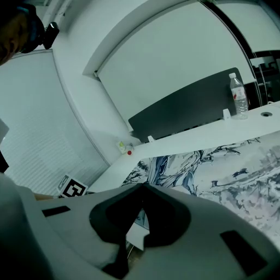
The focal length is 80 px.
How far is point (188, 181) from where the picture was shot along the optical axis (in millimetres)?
197

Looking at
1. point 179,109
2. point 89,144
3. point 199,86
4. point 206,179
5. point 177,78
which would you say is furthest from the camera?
point 89,144

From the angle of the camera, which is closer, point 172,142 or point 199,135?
point 199,135

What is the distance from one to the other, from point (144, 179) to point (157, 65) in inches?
29.97

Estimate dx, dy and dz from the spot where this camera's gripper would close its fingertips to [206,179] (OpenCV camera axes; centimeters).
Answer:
(17.8, 4.9, 6.3)

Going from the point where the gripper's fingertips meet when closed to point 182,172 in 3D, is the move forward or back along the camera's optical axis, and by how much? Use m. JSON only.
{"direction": "forward", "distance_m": 0.134}

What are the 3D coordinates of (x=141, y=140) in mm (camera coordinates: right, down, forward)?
(12, 7, 708)

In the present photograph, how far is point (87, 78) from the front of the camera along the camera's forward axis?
71.9 centimetres

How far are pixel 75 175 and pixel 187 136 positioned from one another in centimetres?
80.7

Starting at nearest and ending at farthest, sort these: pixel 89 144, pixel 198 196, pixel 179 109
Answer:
pixel 198 196, pixel 179 109, pixel 89 144

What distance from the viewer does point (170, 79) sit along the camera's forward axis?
1.691ft

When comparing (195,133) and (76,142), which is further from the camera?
(76,142)

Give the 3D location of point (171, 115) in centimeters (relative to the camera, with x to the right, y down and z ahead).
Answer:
(19.4, -15.6, 48.2)

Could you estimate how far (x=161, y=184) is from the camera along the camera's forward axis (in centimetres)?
24.4

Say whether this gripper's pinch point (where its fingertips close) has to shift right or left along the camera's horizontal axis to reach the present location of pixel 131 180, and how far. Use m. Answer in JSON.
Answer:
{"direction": "left", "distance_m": 0.037}

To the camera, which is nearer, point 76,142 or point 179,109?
point 179,109

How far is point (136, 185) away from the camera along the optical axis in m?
0.102

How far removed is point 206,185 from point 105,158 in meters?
0.721

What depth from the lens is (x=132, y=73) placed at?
0.612m

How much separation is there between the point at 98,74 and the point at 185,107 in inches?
39.55

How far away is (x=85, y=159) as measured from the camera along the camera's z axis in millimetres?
597

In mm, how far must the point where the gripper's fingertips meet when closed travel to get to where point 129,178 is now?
305

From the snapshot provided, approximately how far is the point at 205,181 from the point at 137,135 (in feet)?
1.914

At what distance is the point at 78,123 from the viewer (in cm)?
61.8

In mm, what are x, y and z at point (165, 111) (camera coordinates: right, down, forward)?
(158, -181, 488)

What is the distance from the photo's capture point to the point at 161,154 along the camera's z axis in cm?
40.7

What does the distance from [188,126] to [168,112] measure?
0.159 m
